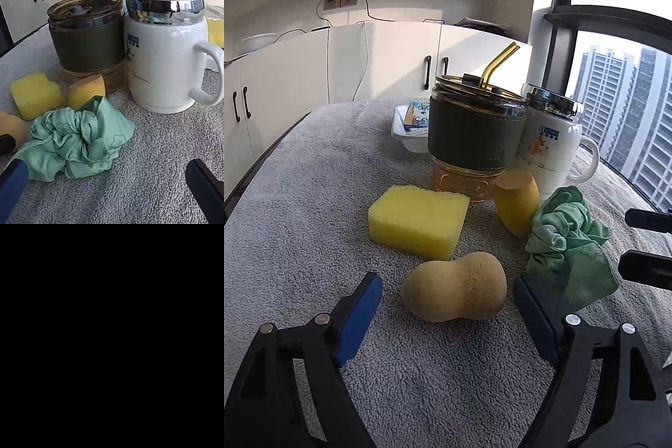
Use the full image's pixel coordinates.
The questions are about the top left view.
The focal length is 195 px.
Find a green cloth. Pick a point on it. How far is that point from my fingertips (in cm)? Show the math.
Where the fingertips would meet: pixel (107, 158), depth ≈ 12.9 cm
Green cloth: pixel (79, 139), depth ≈ 14.7 cm
Ahead = object depth - fingertip depth = 14.7 - 12.9 = 1.8 cm
Right of the fingertips ≈ -2.1 cm
Down from the fingertips ≈ -1.0 cm
Total distance = √(ahead² + right² + down²) = √(1.8² + (-2.1)² + (-1.0)²) = 2.9 cm
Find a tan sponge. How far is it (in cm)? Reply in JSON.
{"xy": [6, 127], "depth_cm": 17.8}
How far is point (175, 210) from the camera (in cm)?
12.6
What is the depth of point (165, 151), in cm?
16.8
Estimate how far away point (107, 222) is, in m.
0.128
